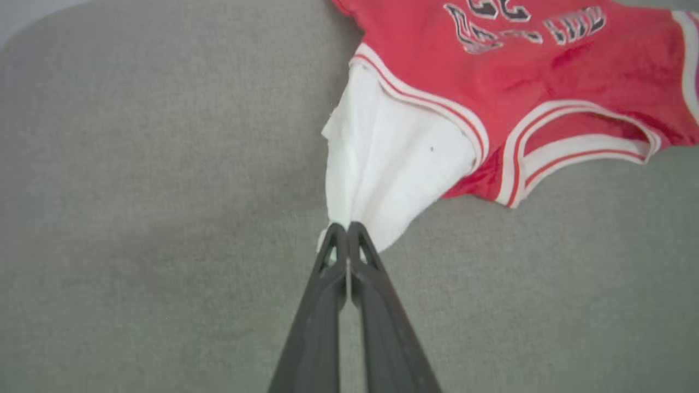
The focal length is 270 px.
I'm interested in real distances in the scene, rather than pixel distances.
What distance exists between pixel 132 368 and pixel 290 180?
0.166 metres

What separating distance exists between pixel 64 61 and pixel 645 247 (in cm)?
59.5

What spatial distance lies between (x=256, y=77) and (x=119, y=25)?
16.5 centimetres

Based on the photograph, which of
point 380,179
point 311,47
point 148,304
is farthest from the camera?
point 311,47

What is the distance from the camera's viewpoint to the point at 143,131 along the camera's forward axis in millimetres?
224

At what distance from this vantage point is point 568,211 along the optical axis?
0.793 ft

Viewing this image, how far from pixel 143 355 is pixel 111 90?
0.228m

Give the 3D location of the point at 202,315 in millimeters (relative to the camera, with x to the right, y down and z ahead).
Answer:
(-101, 88, 182)

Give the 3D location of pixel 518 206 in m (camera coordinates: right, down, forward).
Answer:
(0.150, 0.015, 0.235)

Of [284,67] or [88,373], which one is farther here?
[284,67]

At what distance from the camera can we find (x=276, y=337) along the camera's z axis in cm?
18.3

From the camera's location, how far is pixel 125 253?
190 mm

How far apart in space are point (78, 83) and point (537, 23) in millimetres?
443

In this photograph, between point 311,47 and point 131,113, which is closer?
point 131,113

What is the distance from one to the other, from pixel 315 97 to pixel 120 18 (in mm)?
233

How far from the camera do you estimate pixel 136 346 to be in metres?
0.172

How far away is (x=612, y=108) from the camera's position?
0.243m

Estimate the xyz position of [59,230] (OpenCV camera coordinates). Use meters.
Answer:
(-0.220, 0.031, 0.192)

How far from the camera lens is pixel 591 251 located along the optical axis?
23.3 centimetres

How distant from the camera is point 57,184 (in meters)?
0.203

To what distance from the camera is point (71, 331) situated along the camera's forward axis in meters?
0.171

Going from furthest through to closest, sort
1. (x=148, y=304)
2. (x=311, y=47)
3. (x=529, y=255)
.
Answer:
(x=311, y=47) → (x=529, y=255) → (x=148, y=304)

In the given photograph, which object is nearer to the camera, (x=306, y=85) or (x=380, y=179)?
(x=380, y=179)
